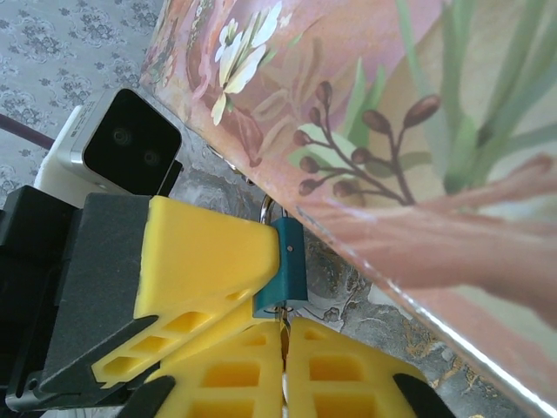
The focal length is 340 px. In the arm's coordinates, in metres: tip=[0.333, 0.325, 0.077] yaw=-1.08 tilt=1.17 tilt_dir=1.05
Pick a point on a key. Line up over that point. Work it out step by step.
Key: pixel (281, 315)
Going straight down, the gripper lands at: (398, 344)
Error right in the picture ≈ 0.003 m
Error up in the picture ≈ 0.005 m
Picture right, in the arm's axes = (cos(yaw), sin(yaw)) = (cos(-1.08), sin(-1.08)) = (0.471, -0.882)
Picture up, in the arm's axes = (-sin(yaw), cos(yaw)) = (0.882, 0.471)
Move = error right × picture right + error up × picture up = 0.003 × (0.471, -0.882) + 0.005 × (0.882, 0.471) = (0.006, 0.000) m
Target = tip + move = (0.333, 0.325) + (0.006, 0.000) = (0.339, 0.325) m
Length of the move = √(0.006² + 0.000²) = 0.006 m
Already lined up (within 0.02 m)? 0.006 < 0.02, so yes
